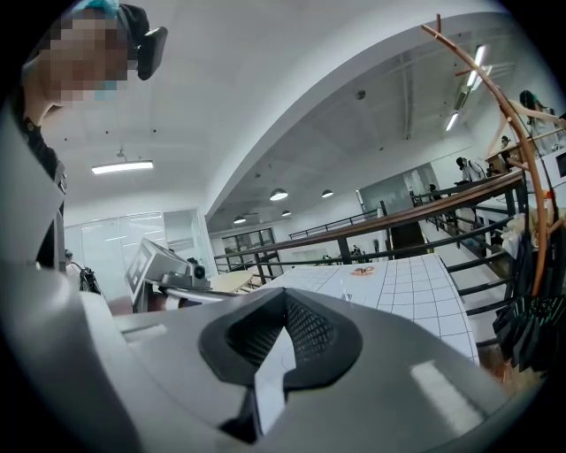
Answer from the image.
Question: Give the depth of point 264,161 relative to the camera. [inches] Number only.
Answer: 161.9

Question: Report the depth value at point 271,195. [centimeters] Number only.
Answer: 364.9

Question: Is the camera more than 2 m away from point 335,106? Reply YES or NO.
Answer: YES.

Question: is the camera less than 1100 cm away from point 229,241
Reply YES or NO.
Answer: YES.

